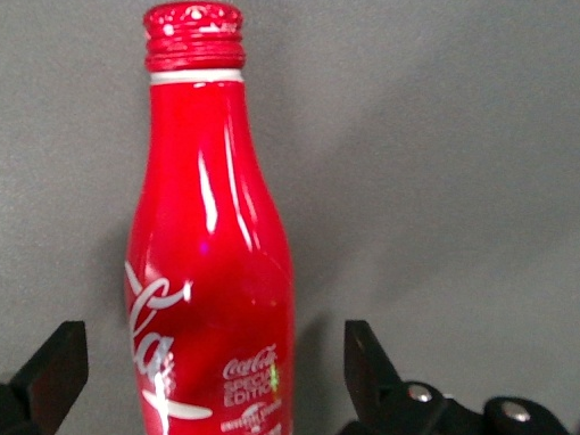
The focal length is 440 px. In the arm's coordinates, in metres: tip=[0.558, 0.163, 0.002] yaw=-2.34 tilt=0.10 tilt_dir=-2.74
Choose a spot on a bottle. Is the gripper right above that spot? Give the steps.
Bottle: pixel (208, 282)
Going straight down, the gripper lands at: (211, 328)
Error right in the image ≈ -0.002 m
Error up in the image ≈ 0.033 m
Image right, in the arm's axes = (cos(yaw), sin(yaw)) = (cos(-2.34), sin(-2.34)) = (-0.696, -0.718)
Image up, in the arm's axes = (-sin(yaw), cos(yaw)) = (0.718, -0.696)
Move = error right × image right + error up × image up = -0.002 × (-0.696, -0.718) + 0.033 × (0.718, -0.696) = (0.025, -0.022) m
Goal = tip + move = (0.558, 0.163) + (0.025, -0.022) = (0.583, 0.141) m
Distance to move = √(0.025² + (-0.022)²) = 0.033 m
Lined up (within 0.02 m)? 0.033 ≥ 0.02, so no
